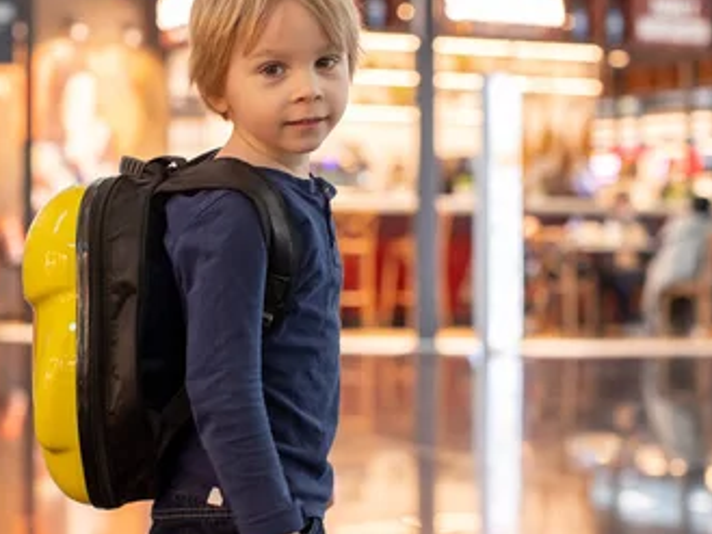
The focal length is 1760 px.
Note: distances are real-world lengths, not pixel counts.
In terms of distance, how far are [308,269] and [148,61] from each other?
1565 cm

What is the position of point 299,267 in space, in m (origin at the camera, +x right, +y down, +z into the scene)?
(-0.05, 0.00, 1.58)

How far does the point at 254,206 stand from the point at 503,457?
465cm

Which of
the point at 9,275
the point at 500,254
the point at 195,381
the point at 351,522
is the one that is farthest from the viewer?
the point at 9,275

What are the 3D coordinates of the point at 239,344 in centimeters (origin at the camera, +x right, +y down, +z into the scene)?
(-10, 7, 150)

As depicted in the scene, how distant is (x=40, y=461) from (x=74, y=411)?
13.9ft

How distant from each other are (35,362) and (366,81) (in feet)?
54.9

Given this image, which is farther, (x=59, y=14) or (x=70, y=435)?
(x=59, y=14)

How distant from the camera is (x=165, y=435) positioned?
1.60 m

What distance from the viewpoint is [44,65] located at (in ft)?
53.9

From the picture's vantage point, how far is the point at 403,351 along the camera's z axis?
12.3 m

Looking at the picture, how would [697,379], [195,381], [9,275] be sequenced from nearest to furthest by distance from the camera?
[195,381] < [697,379] < [9,275]

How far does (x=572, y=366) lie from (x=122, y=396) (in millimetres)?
9528

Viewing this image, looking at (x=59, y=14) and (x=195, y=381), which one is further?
(x=59, y=14)

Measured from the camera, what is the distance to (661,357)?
1192 centimetres

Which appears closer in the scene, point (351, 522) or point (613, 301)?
point (351, 522)

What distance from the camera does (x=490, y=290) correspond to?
12.5 m

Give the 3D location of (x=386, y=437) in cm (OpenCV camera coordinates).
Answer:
(12, 65, 670)

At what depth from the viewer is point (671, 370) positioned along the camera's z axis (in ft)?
34.9

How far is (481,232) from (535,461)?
677 cm

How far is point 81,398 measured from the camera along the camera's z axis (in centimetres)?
159

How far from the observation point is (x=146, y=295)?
1588 millimetres

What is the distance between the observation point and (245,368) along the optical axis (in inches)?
59.2
